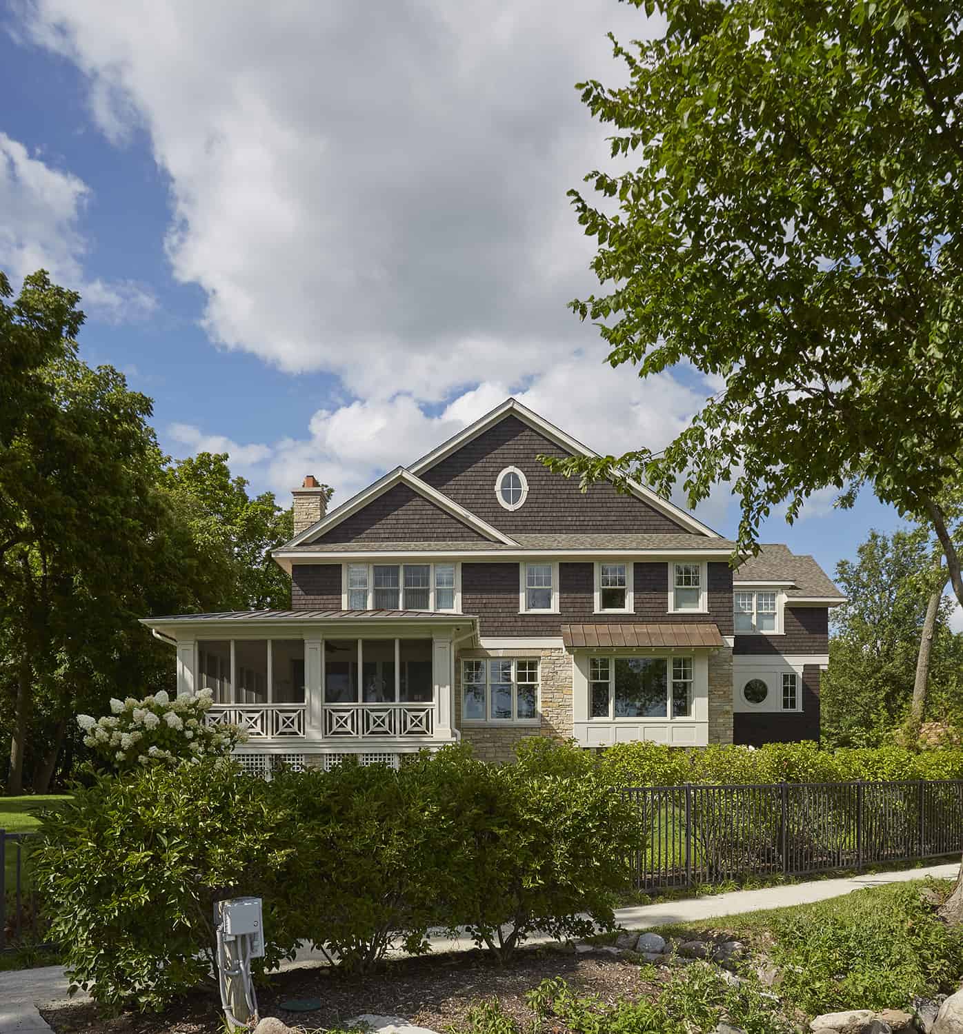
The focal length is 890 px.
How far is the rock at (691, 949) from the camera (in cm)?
805.5
